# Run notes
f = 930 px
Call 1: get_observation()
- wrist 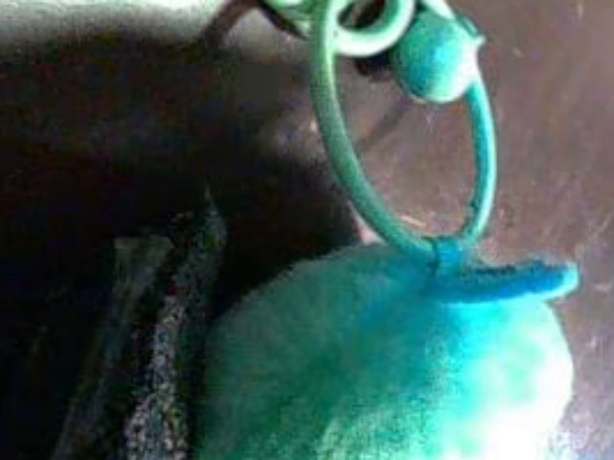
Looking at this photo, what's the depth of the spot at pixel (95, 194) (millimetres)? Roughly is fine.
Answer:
100 mm
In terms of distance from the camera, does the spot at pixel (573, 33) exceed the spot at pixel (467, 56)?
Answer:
yes
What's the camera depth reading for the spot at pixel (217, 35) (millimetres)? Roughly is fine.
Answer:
102 mm
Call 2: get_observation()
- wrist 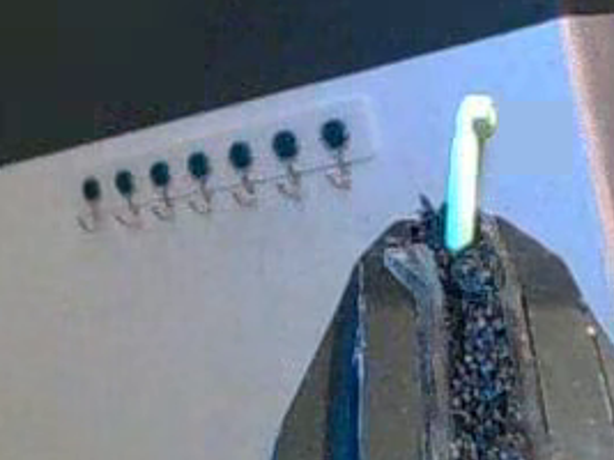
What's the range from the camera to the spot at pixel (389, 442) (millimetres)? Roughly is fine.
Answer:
75 mm
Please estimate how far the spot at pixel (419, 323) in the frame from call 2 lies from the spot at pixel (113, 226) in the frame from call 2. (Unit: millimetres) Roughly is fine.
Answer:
625 mm
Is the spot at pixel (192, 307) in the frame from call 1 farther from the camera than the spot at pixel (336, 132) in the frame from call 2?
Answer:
no
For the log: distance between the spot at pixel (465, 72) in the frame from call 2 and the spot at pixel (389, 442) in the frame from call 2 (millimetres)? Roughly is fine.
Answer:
428 mm
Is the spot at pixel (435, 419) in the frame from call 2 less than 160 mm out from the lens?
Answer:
yes
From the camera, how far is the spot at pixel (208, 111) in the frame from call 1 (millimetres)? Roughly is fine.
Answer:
106 mm
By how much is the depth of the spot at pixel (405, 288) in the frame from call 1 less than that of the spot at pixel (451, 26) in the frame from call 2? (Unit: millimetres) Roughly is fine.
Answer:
381 mm
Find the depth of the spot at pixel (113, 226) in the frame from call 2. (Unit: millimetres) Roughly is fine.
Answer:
692 mm
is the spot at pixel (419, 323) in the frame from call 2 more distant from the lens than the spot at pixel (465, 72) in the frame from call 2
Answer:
no
